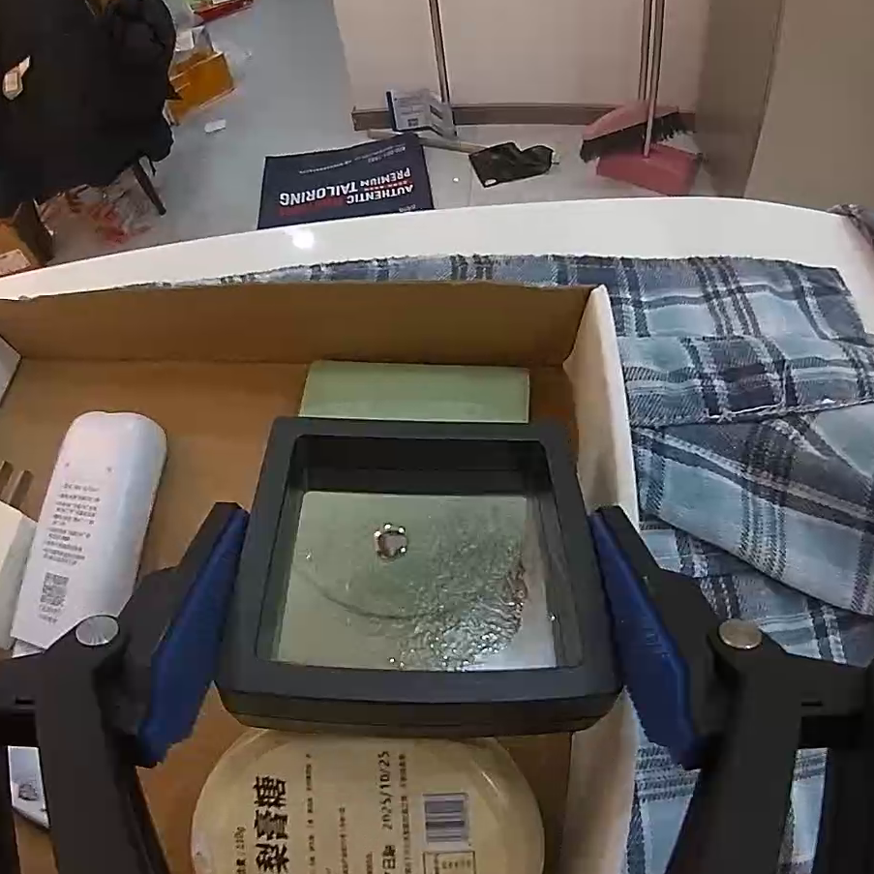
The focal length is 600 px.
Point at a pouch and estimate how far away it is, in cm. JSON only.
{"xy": [415, 391], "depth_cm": 17.9}
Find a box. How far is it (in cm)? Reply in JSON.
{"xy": [280, 318], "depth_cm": 18.0}
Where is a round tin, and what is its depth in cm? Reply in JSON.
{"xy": [367, 846], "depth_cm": 8.2}
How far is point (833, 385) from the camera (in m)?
0.158
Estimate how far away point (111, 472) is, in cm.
16.8
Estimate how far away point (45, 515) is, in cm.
16.2
